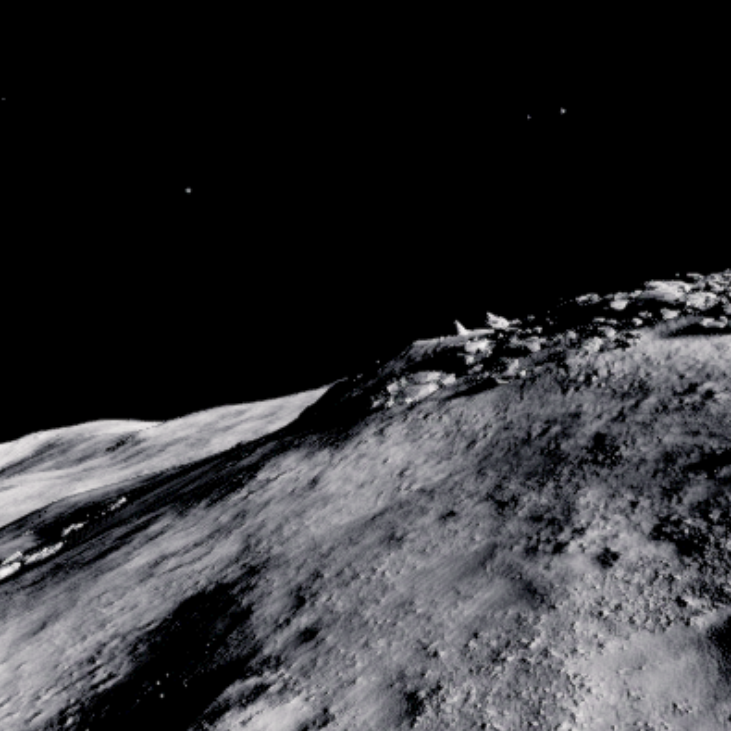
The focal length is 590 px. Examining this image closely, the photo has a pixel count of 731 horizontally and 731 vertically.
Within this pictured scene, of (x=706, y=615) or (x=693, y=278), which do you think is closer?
(x=706, y=615)

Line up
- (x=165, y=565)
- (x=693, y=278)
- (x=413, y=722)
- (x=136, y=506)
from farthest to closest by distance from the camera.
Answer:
1. (x=693, y=278)
2. (x=136, y=506)
3. (x=165, y=565)
4. (x=413, y=722)

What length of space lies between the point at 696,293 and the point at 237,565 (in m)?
19.3

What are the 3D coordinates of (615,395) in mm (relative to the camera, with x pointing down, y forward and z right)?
(832, 15590, 6758)

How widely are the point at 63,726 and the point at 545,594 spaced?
7042mm

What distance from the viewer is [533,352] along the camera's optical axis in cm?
2237

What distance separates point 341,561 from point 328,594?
131 cm

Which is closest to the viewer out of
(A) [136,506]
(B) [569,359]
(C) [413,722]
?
(C) [413,722]

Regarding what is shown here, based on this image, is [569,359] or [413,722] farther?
[569,359]

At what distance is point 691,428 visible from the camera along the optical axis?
38.3 ft

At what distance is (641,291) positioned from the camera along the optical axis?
2369cm

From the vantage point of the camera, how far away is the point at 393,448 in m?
17.4

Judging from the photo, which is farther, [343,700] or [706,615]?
[343,700]

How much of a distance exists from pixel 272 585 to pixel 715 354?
13.7 metres

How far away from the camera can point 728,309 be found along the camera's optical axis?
63.4 feet

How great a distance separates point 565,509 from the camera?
31.9 ft

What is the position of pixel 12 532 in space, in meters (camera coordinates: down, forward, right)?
(19.61, 70.89, -40.97)

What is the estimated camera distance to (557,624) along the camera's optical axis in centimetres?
622

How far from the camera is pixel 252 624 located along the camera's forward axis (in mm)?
9250

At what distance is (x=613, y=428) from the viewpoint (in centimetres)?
1314

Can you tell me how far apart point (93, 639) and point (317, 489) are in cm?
633

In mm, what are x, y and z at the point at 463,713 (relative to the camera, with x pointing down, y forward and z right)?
(3170, 5275, 903)

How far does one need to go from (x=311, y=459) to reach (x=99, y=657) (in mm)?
9258
